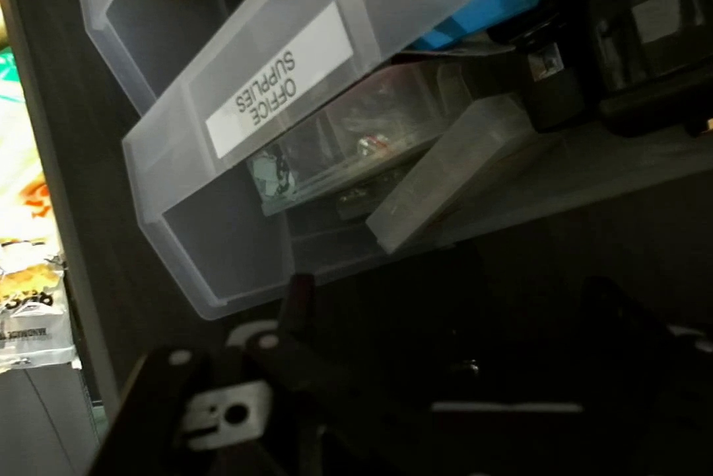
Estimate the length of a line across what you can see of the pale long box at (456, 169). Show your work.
True size: about 9.9 cm
Endpoints: (375, 236), (526, 113)
Size in the image = sqrt((526 - 375)^2 + (236 - 113)^2) = 195 px
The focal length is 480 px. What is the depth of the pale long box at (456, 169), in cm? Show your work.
Depth = focal length * true size / size in the image = 480 * 9.9 / 195 = 24.4 cm
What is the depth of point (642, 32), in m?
0.187
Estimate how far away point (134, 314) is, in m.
0.266
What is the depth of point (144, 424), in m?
0.086
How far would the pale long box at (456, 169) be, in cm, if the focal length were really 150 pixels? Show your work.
Depth = focal length * true size / size in the image = 150 * 9.9 / 195 = 7.6 cm
